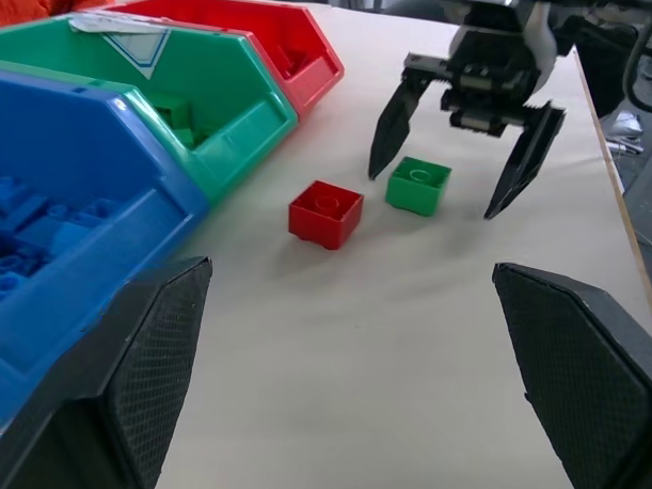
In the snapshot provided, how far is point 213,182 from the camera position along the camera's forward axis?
0.638ft

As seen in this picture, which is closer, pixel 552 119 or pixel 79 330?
pixel 79 330

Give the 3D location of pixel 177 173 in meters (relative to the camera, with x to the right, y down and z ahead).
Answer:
(-0.062, -0.030, 0.177)

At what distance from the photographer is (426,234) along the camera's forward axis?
9.28 inches

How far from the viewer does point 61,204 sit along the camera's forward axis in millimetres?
209

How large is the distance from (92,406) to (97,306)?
0.097m

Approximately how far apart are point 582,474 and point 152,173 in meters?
0.170

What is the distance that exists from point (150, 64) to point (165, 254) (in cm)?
17.8

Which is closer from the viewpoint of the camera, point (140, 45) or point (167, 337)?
point (167, 337)

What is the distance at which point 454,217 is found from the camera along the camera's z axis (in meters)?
0.245

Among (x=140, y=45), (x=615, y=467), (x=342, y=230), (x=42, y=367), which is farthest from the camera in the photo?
(x=140, y=45)

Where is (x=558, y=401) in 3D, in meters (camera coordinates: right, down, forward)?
(0.042, 0.028, 0.074)

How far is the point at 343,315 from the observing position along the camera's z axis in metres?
0.186

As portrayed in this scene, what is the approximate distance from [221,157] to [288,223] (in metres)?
0.048

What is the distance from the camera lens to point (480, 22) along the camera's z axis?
0.742ft

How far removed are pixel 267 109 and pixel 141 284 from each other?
0.198 meters

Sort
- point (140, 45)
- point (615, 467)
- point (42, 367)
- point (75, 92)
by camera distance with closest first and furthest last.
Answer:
point (615, 467)
point (42, 367)
point (75, 92)
point (140, 45)

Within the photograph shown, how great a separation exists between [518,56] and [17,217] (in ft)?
0.874

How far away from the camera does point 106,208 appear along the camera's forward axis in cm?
19.0

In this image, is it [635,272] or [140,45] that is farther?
[140,45]

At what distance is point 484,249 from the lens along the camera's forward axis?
0.745ft

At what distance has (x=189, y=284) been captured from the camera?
3.34 inches

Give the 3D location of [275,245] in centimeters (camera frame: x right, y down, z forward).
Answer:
(-2.6, 0.0, 22.2)
